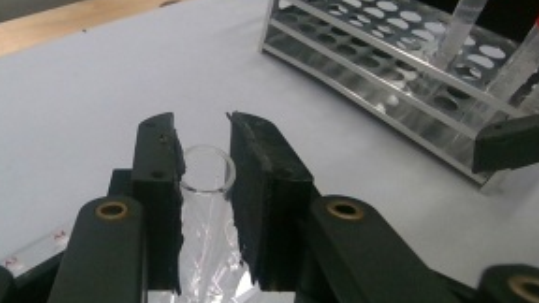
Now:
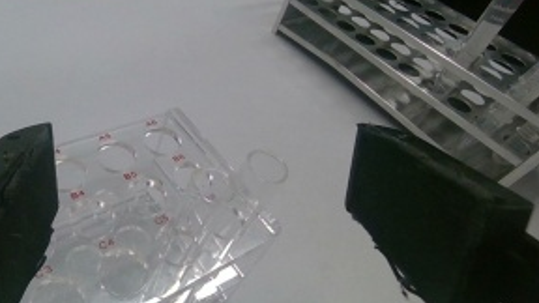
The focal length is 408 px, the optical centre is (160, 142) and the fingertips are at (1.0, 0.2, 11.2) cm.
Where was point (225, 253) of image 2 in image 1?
[232, 300]
